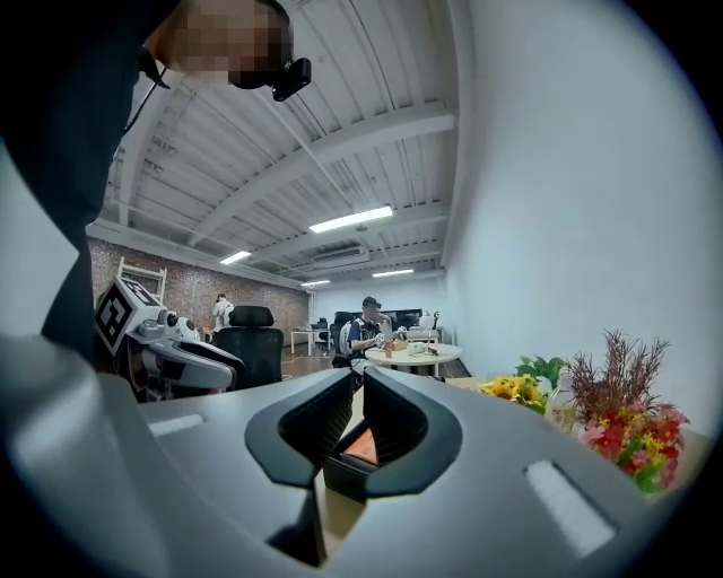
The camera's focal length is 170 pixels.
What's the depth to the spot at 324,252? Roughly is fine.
461 cm
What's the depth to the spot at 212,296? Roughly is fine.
355 cm
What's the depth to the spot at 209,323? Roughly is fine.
332 cm
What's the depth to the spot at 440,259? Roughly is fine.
473 cm
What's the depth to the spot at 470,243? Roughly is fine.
207 cm
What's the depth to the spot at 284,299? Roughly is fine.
523 cm
